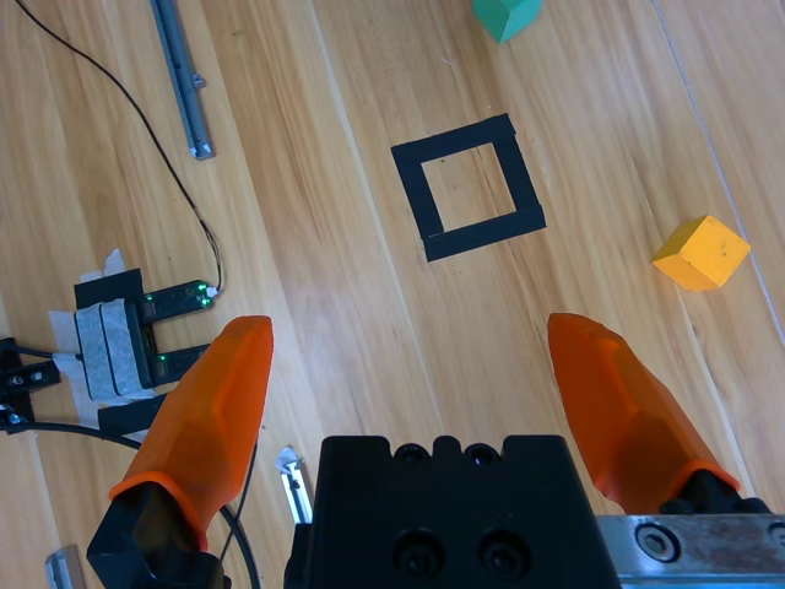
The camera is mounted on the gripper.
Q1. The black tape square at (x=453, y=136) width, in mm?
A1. Approximately 101 millimetres.

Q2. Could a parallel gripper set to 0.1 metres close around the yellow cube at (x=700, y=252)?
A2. Yes.

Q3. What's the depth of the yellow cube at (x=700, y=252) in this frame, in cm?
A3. Approximately 35.3 centimetres.

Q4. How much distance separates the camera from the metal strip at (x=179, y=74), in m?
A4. Approximately 0.393 metres.

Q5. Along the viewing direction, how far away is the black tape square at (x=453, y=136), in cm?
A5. Approximately 40.2 centimetres.

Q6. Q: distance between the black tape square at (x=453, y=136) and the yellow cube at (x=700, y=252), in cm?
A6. Approximately 21.1 centimetres.

